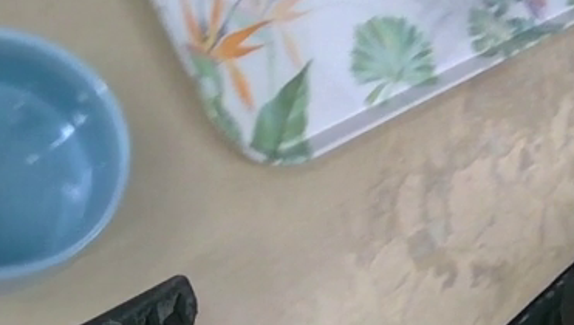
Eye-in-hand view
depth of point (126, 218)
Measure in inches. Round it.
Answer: 14 inches
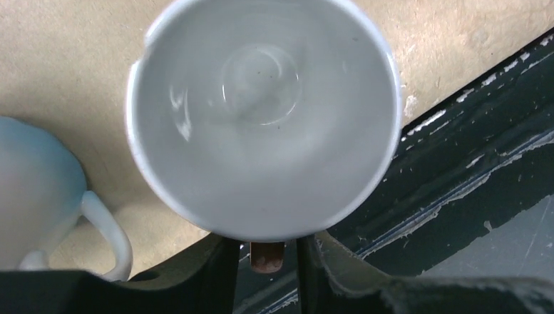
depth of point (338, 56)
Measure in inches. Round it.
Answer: 4 inches
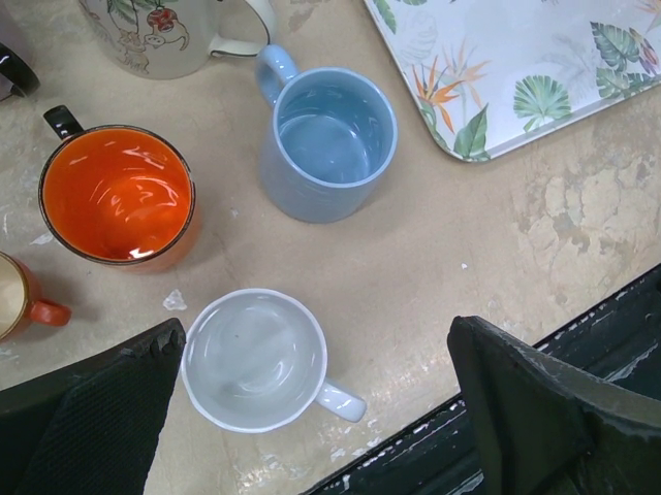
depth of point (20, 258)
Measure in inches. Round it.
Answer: 13 inches
